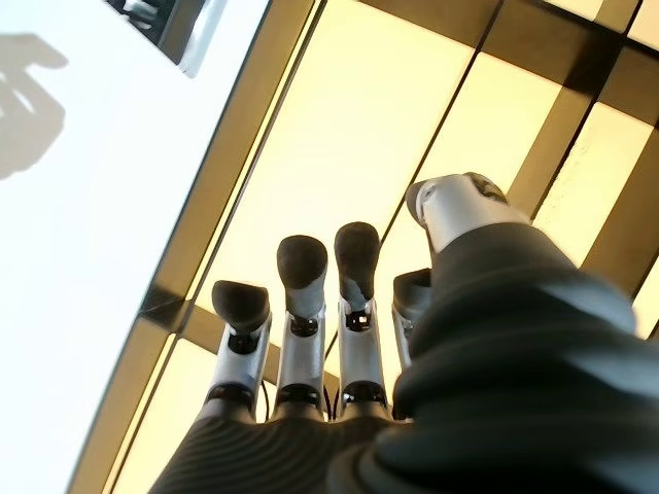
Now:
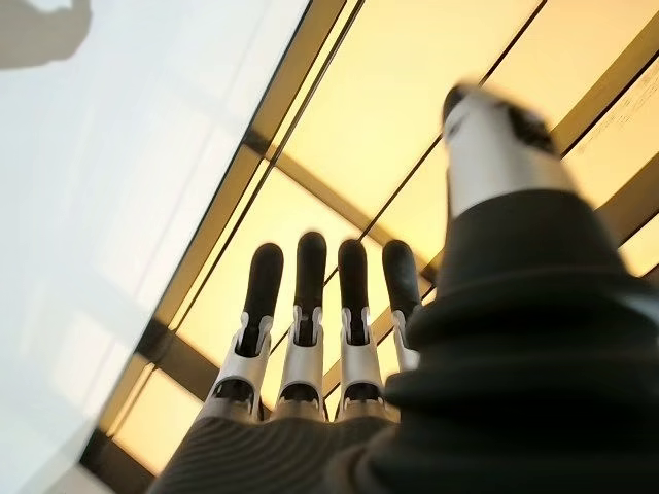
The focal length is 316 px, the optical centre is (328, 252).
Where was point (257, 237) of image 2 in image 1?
[182, 410]
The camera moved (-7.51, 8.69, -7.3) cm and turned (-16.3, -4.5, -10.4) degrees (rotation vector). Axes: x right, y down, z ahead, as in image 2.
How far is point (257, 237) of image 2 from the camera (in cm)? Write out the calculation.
In image 1: (182, 410)
Lens distortion: small
Without the rotation = (182, 410) rotated by (16.3, 4.5, 10.4) degrees = (206, 284)
Shift in x = 206 - 257 = -51 px
Pixels from centre = 206 - 328 = -122 px
Depth = (focal length * move right - pixels from centre * move ahead) / shift = (316 * (-7.51) - (-122) * (-7.3)) / (-51) = (-2373.16 - 890.6) / (-51) = -3263.76 / (-51) = 64.0 cm
